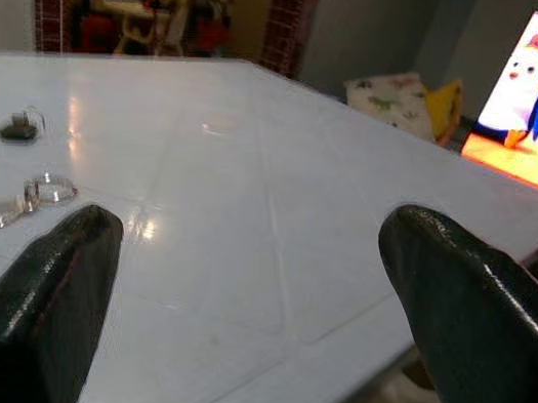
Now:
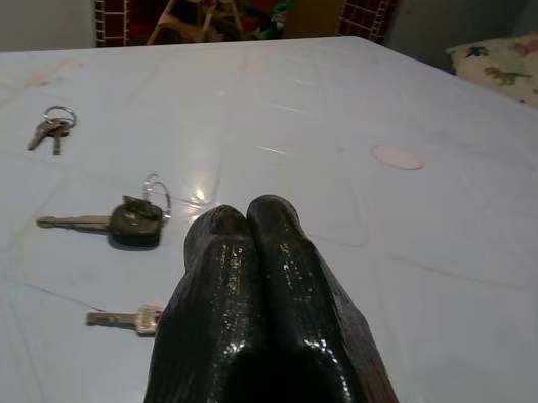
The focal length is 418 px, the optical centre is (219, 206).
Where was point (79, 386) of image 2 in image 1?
out of view
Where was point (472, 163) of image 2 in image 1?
[282, 131]
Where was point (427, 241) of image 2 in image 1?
[215, 157]
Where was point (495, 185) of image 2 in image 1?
[288, 141]
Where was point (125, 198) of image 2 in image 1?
[13, 116]
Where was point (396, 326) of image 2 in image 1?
[165, 183]
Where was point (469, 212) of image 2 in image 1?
[257, 150]
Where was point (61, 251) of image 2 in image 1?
out of view
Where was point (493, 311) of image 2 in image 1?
[232, 184]
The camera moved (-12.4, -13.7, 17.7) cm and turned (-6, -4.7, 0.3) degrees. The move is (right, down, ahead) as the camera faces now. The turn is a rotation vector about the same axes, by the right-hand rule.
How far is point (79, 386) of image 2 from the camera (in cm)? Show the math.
In image 1: out of view, so can't triangulate
Depth ~ 18.9 cm
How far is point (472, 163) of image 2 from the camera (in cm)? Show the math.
In image 1: (282, 131)
Lens distortion: small
With the camera's turn undone = (282, 131) rotated by (6, 4.7, -0.3) degrees = (319, 83)
Disparity in x = 319 - 472 = -153 px
Pixels from centre = 319 - 219 = 100 px
Depth = (focal length * move right - pixels from centre * move ahead) / disparity = (418 * (-12.4) - 100 * 17.7) / (-153) = (-5183.2 - 1770) / (-153) = -6953.2 / (-153) = 45.4 cm
